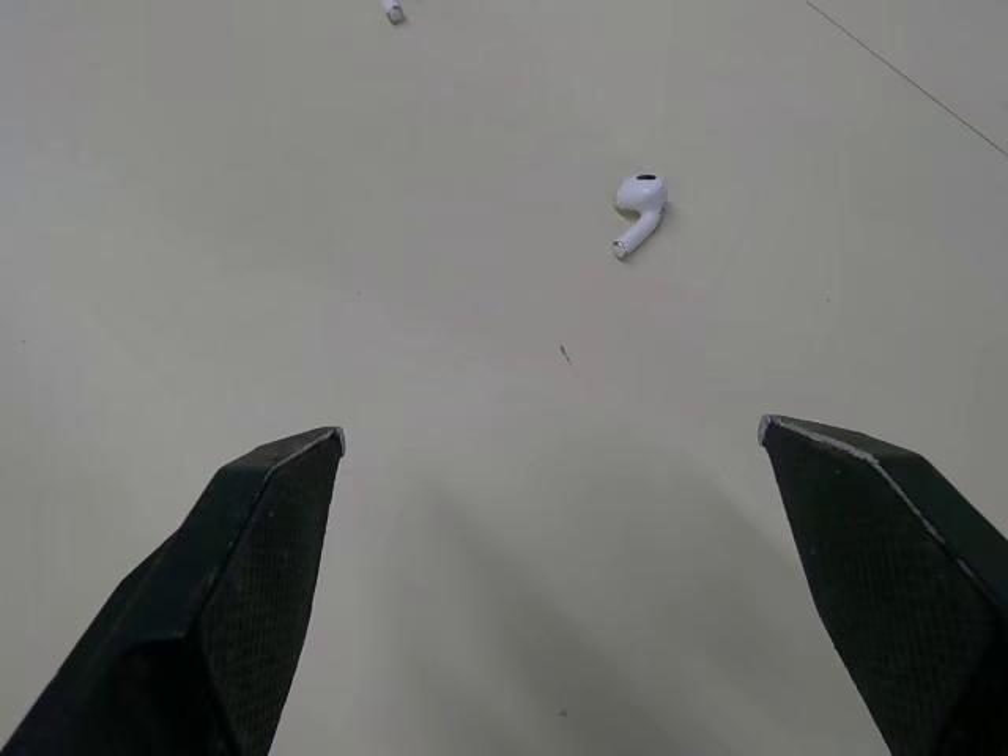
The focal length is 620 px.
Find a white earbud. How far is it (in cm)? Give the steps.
Position in the image: (641, 196)
Opposite edges: (638, 246), (643, 175)
Size in the image = sqrt((643 - 638)**2 + (246 - 175)**2) = 71 px
True size ~ 2.3 cm
Depth = focal length * true size / size in the image = 620 * 2.3 / 71 = 20.1 cm
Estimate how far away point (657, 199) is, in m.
0.20
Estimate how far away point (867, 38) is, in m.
0.25
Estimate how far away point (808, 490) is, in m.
0.09
